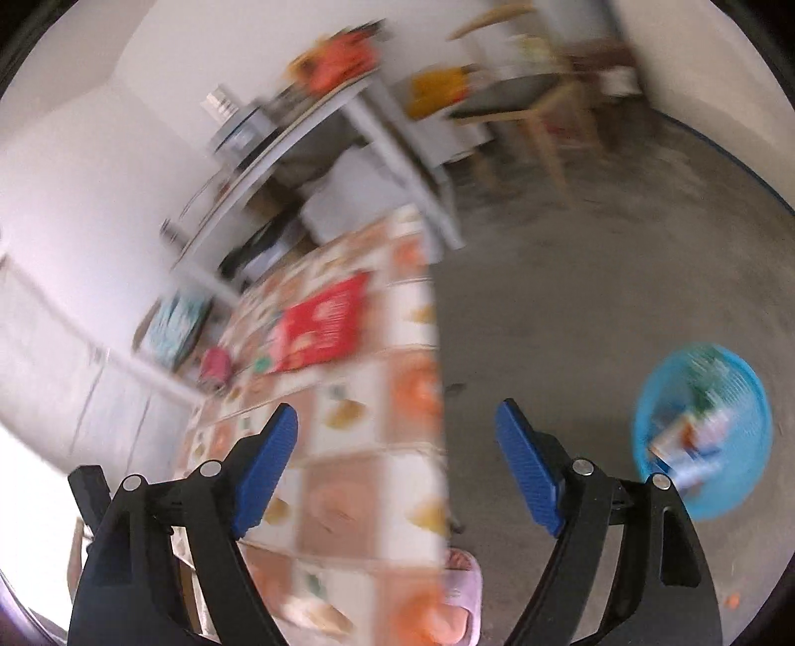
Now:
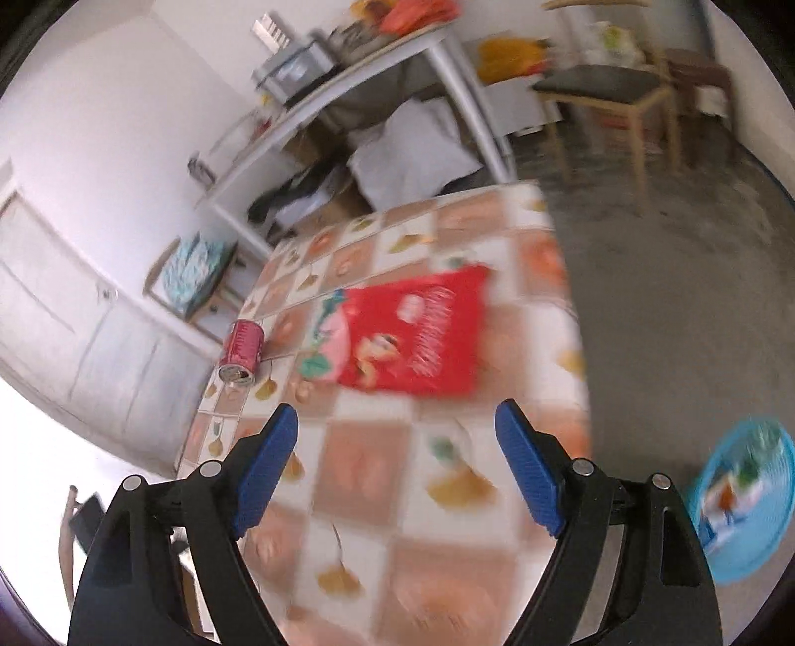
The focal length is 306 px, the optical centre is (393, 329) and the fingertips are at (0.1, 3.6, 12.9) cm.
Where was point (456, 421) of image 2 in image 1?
[344, 372]
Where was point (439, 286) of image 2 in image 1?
[343, 290]
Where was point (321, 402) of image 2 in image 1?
[268, 388]
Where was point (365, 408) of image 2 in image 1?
[293, 383]
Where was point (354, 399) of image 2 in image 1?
[287, 379]
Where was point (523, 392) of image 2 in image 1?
[383, 343]
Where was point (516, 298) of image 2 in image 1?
[387, 284]
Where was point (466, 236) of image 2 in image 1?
[363, 252]
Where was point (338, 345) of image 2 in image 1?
[278, 347]
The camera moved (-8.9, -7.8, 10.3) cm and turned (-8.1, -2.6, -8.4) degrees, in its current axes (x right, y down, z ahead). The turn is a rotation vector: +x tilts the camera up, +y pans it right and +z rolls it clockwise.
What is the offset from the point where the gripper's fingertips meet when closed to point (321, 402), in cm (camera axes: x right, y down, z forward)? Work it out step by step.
Match in image 1: (268, 388)
Lens distortion: small
Without the rotation = (268, 388) rotated by (8.1, 2.6, 8.4) degrees = (281, 326)
Shift in y = 326 - 402 = -76 px
Pixels from centre = 326 - 329 = -3 px
Depth = (focal length · move down - pixels from centre · move ahead) / shift = (306 · (-7.8) - (-3) · 10.3) / (-76) = (-2386.8 - (-30.9)) / (-76) = -2355.9 / (-76) = 31.0 cm
Right of the camera ≈ -7.5 cm
Down from the camera ≈ 7.8 cm
Offset = (right, down, depth) - fingertips = (-7.5, 7.8, 31.0) - (0.1, 3.6, 12.9) = (-7.6, 4.2, 18.1) cm
Would closing now pinch that exact spot? no
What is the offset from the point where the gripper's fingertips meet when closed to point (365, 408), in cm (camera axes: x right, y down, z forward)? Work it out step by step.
Match in image 1: (293, 383)
Lens distortion: small
Without the rotation = (293, 383) rotated by (8.1, 2.6, 8.4) degrees = (306, 325)
Shift in y = 325 - 408 = -83 px
Pixels from centre = 325 - 329 = -4 px
Depth = (focal length · move down - pixels from centre · move ahead) / shift = (306 · (-7.8) - (-4) · 10.3) / (-83) = (-2386.8 - (-41.2)) / (-83) = -2345.6 / (-83) = 28.3 cm
Right of the camera ≈ -2.6 cm
Down from the camera ≈ 7.5 cm
Offset = (right, down, depth) - fingertips = (-2.6, 7.5, 28.3) - (0.1, 3.6, 12.9) = (-2.7, 3.9, 15.4) cm
Would closing now pinch that exact spot? no
